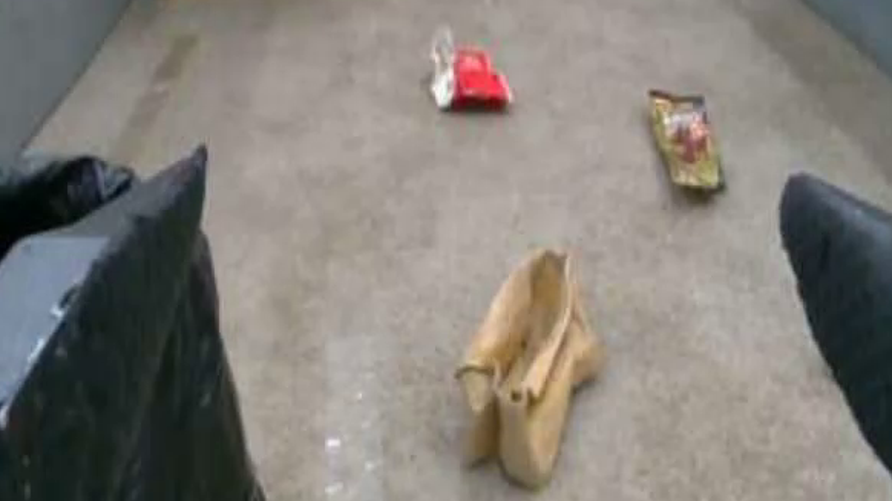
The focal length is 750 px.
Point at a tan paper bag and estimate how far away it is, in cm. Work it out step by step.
Position in the image: (529, 365)
Opposite edges: (474, 338), (579, 387)
Size in pixels = √((579 − 474)² + (387 − 338)²) = 116 px
True size ≈ 9.8 cm
Depth = focal length × true size ÷ size in pixels = 750 × 9.8 ÷ 116 = 63.4 cm
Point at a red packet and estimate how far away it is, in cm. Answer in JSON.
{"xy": [469, 81], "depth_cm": 106.4}
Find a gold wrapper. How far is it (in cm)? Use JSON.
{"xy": [687, 141], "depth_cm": 95.5}
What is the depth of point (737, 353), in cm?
68.5
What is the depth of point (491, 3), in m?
1.384
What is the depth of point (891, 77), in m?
1.059
